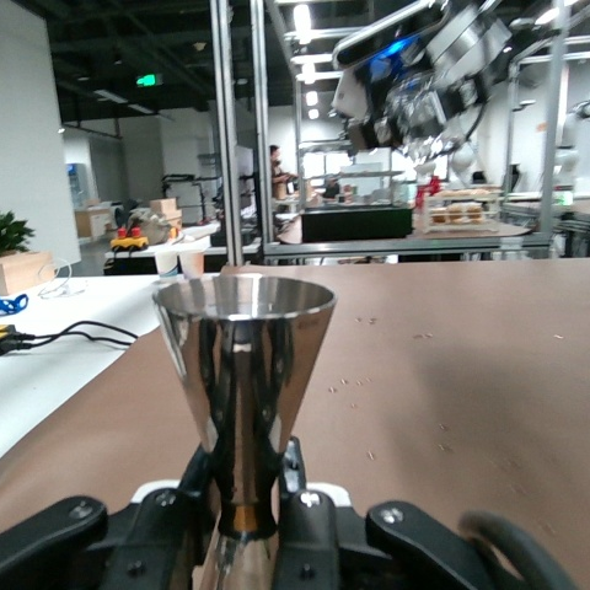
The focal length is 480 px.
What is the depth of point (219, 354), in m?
0.11
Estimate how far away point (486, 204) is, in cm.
219.6
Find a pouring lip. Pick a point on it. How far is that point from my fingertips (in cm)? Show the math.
Where the fingertips would meet: pixel (249, 480), depth ≈ 16.4 cm
Pouring lip: pixel (167, 289), depth ≈ 13.0 cm
Ahead = object depth − fingertip depth = 13.0 − 16.4 = -3.4 cm
Right of the fingertips ≈ -2.0 cm
Down from the fingertips ≈ -6.5 cm
Total distance = √(ahead² + right² + down²) = √((-3.4)² + (-2.0)² + (-6.5)²) = 7.6 cm
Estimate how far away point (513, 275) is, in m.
1.18
